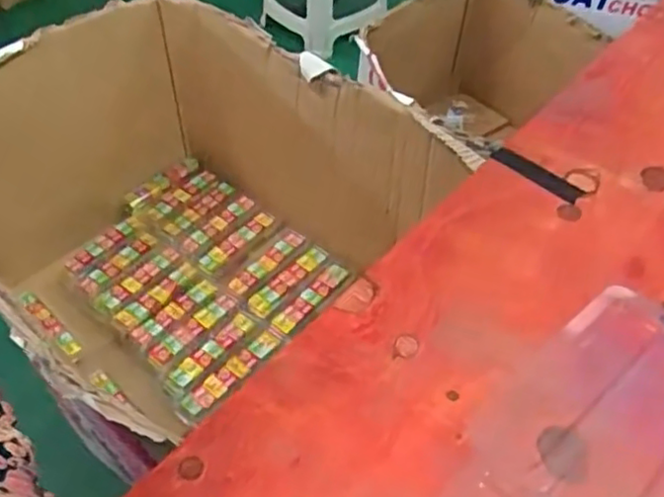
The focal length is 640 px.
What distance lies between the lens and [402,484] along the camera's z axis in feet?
1.022

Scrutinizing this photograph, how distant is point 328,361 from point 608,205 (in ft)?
0.758

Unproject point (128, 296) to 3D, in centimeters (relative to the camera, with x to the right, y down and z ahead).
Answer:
(-25.6, 6.1, 79.2)

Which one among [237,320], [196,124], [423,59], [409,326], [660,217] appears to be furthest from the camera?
[423,59]

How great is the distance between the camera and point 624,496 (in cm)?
31.1

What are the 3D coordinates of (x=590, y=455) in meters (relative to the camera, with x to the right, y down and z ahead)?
(0.126, 0.102, 0.324)

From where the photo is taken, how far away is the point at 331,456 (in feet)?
1.047

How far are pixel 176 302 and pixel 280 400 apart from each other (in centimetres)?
48.0

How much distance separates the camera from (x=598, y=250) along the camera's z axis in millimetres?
416

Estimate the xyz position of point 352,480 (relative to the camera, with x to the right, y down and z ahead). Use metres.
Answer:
(0.009, 0.112, 0.311)

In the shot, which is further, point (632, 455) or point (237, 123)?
point (237, 123)

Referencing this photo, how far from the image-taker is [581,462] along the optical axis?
12.64 inches

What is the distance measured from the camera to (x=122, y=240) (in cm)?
85.5

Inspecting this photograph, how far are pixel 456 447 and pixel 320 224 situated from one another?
22.35 inches

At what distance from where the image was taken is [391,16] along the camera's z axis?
1.477 m

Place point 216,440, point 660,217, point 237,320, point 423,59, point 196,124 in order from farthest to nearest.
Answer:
point 423,59, point 196,124, point 237,320, point 660,217, point 216,440

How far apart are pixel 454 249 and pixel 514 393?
0.349 feet

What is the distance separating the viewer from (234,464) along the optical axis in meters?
0.314

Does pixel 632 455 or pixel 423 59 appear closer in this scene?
pixel 632 455

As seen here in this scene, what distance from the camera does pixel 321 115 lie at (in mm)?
738

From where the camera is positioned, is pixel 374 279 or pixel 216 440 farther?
pixel 374 279

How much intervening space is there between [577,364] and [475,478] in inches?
3.71

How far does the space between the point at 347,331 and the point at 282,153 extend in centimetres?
50.6
